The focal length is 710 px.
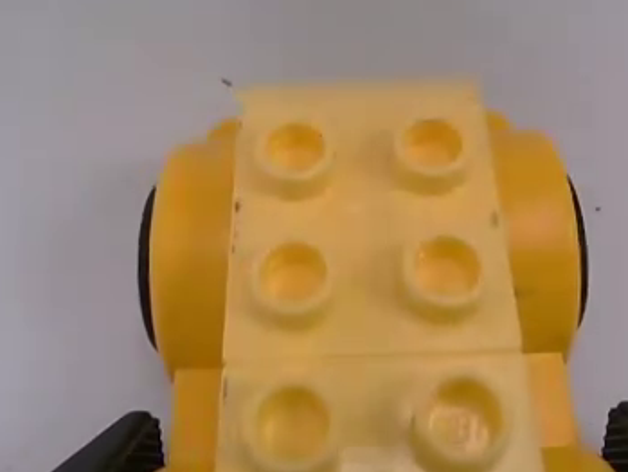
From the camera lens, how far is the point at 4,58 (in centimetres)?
15.1

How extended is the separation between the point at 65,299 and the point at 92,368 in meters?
0.01

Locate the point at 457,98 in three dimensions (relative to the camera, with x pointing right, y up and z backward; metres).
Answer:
(0.018, 0.017, -0.086)

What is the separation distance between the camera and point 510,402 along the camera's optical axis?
69 millimetres

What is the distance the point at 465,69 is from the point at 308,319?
0.284ft

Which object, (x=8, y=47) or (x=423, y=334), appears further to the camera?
(x=8, y=47)

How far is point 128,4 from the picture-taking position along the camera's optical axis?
0.16 m

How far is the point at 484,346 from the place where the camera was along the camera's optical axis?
0.238 feet

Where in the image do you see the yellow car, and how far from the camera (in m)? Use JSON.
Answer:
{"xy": [369, 278], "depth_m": 0.076}

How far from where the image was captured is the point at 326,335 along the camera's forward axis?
0.07 meters

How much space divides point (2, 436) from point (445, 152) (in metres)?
0.08

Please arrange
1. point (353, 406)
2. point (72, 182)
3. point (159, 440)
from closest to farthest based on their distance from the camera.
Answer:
point (353, 406), point (159, 440), point (72, 182)

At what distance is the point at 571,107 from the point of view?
136mm

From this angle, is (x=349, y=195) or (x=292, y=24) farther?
(x=292, y=24)

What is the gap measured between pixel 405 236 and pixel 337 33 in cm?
8.4

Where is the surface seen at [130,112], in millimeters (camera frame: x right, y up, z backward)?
(-36, 24, -142)

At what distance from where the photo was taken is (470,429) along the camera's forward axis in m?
0.07

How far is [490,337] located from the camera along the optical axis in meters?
0.07
